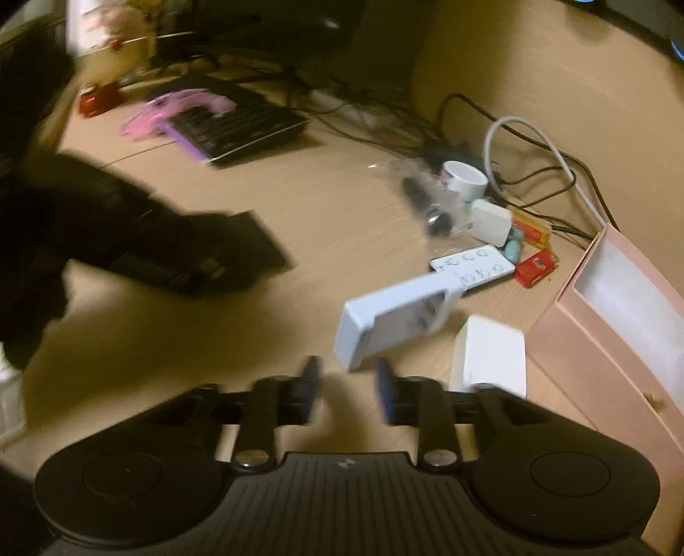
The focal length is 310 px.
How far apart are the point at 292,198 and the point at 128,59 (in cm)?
64.3

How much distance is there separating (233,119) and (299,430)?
36.7 centimetres

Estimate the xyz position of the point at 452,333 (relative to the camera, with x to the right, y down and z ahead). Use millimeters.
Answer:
(78, 32, 224)

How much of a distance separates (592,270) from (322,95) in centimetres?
52.5

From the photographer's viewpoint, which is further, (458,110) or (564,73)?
(458,110)

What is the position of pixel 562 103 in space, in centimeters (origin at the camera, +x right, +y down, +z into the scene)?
(27.6, -23.7, 28.4)

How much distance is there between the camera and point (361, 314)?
15.9 centimetres

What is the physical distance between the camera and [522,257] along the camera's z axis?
0.996 ft

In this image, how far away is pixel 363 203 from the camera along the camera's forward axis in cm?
32.0

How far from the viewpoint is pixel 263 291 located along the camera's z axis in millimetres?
225

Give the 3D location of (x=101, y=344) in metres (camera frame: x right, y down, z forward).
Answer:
(-0.169, 0.038, 0.172)

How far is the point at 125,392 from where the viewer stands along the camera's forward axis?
0.155m

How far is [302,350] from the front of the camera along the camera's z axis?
198 mm

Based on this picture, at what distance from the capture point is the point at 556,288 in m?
0.280

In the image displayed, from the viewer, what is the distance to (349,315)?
0.530 ft

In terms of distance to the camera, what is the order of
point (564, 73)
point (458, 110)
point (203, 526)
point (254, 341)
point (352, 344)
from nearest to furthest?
1. point (203, 526)
2. point (352, 344)
3. point (254, 341)
4. point (564, 73)
5. point (458, 110)

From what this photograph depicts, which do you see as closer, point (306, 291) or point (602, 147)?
point (306, 291)

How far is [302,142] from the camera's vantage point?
15.91 inches

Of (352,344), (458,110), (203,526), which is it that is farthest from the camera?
(458,110)

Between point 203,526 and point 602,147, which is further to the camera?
point 602,147

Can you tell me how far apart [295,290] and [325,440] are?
0.109m

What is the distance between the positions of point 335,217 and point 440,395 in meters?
0.233

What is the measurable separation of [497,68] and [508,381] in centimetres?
41.0
